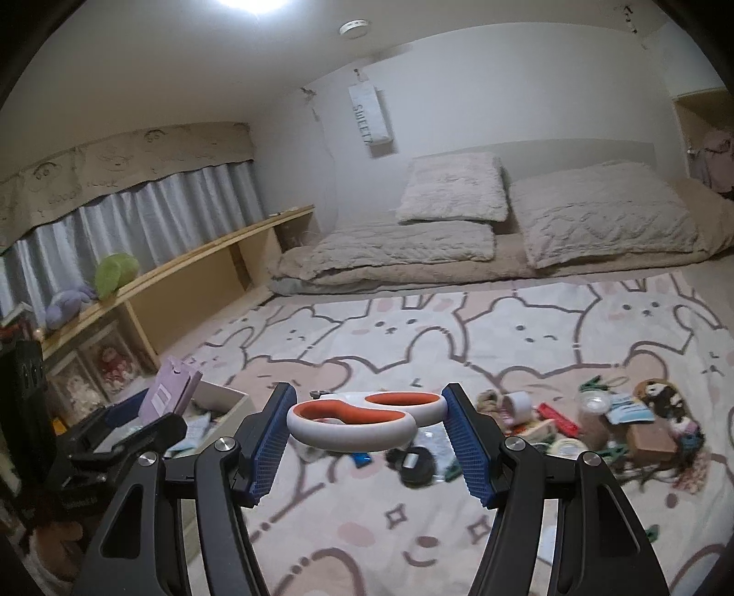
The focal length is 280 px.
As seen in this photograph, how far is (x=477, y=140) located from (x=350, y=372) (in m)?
1.014

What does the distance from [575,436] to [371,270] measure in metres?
0.741

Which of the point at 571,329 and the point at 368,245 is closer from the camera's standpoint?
the point at 571,329

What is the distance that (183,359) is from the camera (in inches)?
28.74

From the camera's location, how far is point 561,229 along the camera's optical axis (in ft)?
2.104

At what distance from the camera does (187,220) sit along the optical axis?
1.018 metres

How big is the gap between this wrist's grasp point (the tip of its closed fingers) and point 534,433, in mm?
265

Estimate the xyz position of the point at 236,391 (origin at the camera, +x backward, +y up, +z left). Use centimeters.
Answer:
(-37.8, -11.1, 19.8)

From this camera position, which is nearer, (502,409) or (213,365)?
(502,409)

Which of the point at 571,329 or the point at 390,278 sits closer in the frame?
the point at 571,329

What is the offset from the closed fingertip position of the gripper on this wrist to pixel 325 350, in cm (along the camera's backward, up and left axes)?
(-53.7, -4.5, 10.5)

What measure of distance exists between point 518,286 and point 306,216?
111.0cm

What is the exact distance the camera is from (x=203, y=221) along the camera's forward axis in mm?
1106

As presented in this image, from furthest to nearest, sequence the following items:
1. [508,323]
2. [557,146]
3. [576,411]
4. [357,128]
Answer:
[357,128] > [557,146] > [508,323] > [576,411]

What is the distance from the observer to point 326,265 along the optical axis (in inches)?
37.54

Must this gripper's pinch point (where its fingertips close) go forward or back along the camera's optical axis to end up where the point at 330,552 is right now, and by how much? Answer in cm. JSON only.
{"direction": "forward", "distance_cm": 10.0}

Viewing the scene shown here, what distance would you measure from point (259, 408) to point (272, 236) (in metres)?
0.824

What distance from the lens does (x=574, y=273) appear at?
2.062 ft

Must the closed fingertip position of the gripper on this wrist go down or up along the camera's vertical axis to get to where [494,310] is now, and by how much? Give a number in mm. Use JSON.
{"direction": "up", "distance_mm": 50}

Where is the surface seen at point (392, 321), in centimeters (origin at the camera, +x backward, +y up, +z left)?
(-69.7, -1.3, -5.5)

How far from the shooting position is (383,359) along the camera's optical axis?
0.571m

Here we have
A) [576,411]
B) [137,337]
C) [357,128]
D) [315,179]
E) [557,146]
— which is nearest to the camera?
[576,411]

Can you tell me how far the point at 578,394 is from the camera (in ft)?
1.053

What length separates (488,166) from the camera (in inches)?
33.52

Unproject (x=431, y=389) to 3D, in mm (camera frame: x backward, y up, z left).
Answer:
(-447, -119, -102)

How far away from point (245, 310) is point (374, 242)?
53.0 cm

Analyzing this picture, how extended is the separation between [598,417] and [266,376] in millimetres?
641
